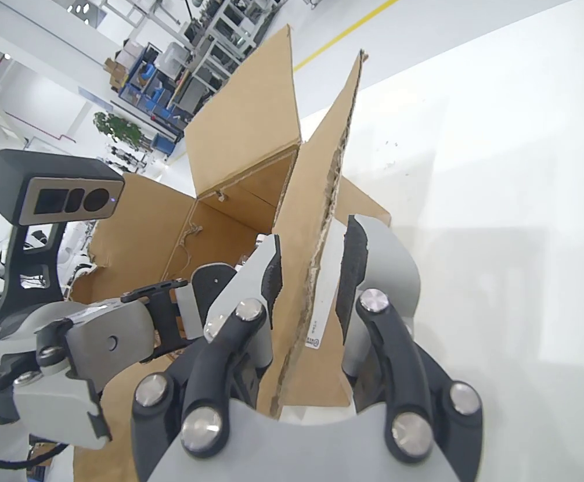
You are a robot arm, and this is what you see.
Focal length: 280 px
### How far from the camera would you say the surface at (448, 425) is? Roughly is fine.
around 58 mm

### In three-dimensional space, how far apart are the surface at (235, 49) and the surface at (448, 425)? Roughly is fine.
around 5444 mm

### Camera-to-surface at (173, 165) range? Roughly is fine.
around 5667 mm

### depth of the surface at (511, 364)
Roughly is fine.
around 197 mm

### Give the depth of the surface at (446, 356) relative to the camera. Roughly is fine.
around 237 mm

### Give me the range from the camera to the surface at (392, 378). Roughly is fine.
around 64 mm

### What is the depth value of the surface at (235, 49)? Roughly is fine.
around 4426 mm

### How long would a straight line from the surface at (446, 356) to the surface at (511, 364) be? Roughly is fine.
around 52 mm

